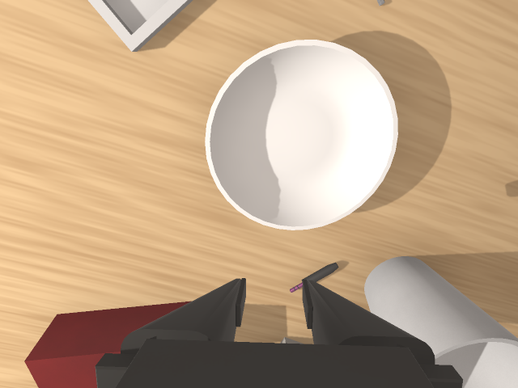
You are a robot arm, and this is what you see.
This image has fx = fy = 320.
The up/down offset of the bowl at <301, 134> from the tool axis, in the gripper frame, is 72 millimetres up.
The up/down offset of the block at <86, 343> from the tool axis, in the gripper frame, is 88 millimetres down.
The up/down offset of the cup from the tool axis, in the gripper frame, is 43 millimetres down.
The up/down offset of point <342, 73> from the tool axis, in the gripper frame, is 109 millimetres up.
